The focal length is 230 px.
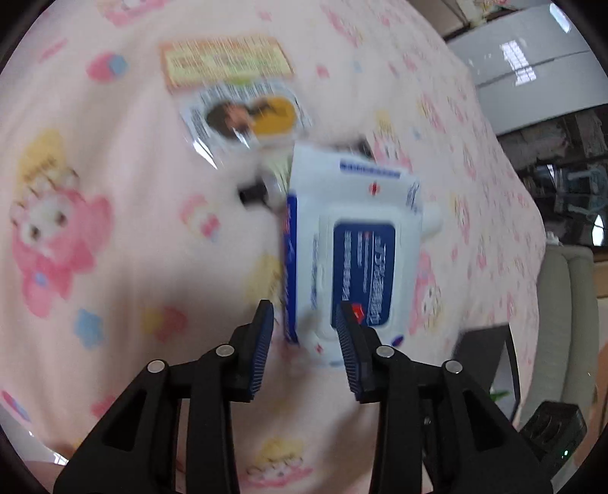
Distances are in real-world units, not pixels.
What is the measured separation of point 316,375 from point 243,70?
9.60 inches

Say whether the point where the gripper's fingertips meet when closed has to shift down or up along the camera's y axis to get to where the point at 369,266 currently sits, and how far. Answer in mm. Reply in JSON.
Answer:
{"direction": "up", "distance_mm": 22}

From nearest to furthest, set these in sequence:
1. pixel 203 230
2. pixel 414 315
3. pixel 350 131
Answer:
pixel 203 230
pixel 350 131
pixel 414 315

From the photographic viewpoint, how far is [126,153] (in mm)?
101

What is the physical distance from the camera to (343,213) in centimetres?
14.2

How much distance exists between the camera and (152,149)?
109mm

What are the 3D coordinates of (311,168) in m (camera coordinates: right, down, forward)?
(0.005, -0.049, 0.138)

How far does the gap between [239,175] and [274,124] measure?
0.050 metres

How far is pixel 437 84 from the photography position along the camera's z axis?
0.394m

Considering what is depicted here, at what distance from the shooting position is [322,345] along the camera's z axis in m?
0.151

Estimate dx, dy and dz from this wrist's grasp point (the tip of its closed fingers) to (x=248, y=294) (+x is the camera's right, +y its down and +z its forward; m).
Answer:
(-0.033, -0.006, 0.007)

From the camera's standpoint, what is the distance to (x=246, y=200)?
0.142 metres

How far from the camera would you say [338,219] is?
0.466 feet

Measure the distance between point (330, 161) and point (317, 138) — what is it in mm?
50

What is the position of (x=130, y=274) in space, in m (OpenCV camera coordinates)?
(-0.091, 0.014, 0.099)

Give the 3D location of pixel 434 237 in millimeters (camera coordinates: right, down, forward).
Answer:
(166, -13, 262)

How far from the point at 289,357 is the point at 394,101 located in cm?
32.9

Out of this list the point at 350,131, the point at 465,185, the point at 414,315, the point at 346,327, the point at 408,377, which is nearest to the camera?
the point at 408,377

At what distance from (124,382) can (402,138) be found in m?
0.357

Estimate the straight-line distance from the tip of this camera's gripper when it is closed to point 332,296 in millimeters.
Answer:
25

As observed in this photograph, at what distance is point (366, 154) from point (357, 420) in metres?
0.257

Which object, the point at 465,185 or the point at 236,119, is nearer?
the point at 236,119

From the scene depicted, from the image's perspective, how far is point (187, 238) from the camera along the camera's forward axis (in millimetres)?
119

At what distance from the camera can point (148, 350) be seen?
0.323 feet

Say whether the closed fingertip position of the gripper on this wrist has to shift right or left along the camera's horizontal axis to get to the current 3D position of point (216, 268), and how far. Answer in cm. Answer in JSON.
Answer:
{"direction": "left", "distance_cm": 4.9}

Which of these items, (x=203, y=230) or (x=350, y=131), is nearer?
(x=203, y=230)

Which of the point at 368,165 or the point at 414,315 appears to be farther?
the point at 414,315
